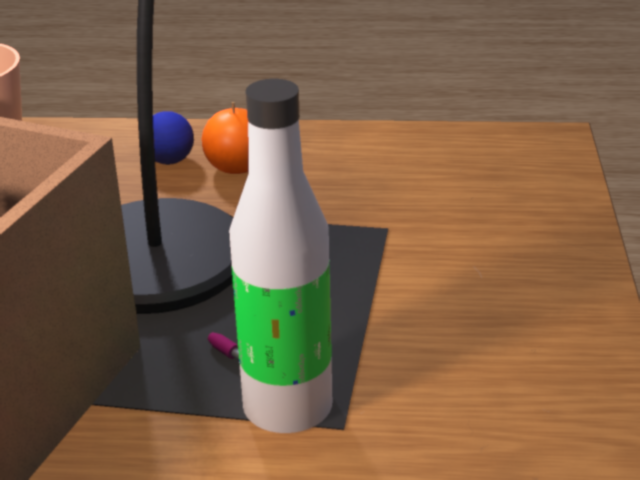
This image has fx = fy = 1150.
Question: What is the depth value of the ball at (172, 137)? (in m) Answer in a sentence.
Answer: From where the picture was taken, the ball at (172, 137) is about 1.022 meters away.

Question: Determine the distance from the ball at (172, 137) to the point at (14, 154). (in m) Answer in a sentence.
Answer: The distance separating the ball at (172, 137) and the point at (14, 154) is roughly 0.274 meters.

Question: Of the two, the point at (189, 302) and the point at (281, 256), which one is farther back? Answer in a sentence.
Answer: Between the point at (189, 302) and the point at (281, 256), the object deeper in the scene is the point at (189, 302).

